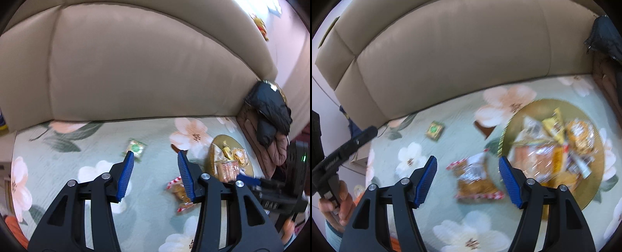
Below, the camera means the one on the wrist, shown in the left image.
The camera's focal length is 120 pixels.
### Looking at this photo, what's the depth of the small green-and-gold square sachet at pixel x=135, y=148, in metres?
0.320 metres

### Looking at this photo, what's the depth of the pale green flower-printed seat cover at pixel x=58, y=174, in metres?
0.208 metres

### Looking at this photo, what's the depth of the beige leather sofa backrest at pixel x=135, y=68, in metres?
0.261 metres

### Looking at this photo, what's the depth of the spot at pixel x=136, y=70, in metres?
0.265 metres

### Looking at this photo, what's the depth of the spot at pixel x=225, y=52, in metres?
0.335 metres

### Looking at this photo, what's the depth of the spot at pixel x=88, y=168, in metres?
0.252 metres

